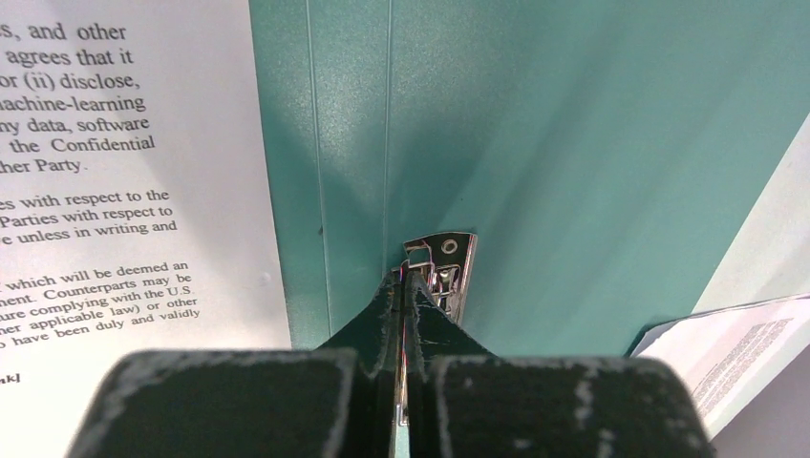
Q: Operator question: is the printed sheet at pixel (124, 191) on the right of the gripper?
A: no
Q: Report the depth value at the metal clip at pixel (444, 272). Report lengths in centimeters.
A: 15.2
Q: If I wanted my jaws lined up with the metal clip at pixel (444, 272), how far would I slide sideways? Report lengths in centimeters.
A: right: 1.5
